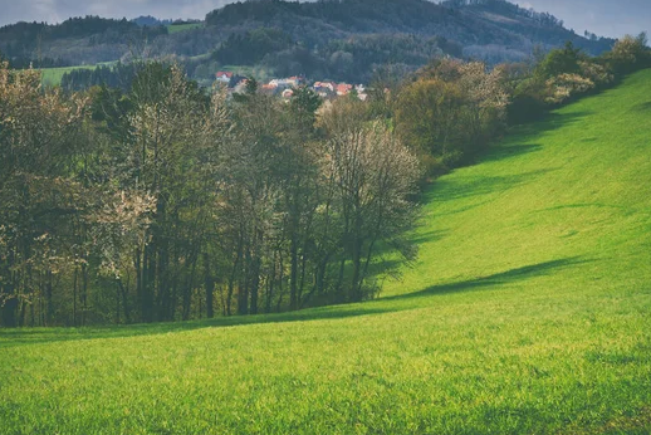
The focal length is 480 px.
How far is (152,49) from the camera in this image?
40913 millimetres

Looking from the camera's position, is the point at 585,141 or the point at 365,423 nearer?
the point at 365,423

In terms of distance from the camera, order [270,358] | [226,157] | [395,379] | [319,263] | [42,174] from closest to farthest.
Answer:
[395,379] < [270,358] < [42,174] < [226,157] < [319,263]

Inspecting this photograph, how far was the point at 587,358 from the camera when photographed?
11.6m

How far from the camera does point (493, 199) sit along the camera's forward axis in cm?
6963

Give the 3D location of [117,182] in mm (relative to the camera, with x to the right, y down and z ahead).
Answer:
(-14872, -2469, 34285)

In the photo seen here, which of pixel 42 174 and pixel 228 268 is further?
pixel 228 268

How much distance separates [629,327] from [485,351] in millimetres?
4581

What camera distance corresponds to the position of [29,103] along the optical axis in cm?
3105

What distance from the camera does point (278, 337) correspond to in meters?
21.0

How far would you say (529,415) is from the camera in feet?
28.3

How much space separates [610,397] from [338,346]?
954 centimetres

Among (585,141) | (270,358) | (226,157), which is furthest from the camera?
(585,141)

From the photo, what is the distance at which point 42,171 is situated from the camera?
3246 centimetres

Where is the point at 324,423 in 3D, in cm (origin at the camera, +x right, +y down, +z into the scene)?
(-2, 374, 882)

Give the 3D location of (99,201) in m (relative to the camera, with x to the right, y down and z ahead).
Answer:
(-14.69, -1.02, 31.22)

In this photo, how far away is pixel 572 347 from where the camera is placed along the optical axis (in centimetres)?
1267

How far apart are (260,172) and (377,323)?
23.1m

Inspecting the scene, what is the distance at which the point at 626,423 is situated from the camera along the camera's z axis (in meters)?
8.10

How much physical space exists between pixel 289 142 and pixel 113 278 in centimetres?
2045

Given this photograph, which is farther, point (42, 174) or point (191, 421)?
point (42, 174)

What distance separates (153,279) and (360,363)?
30926 mm

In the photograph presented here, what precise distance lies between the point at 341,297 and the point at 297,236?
7493 mm
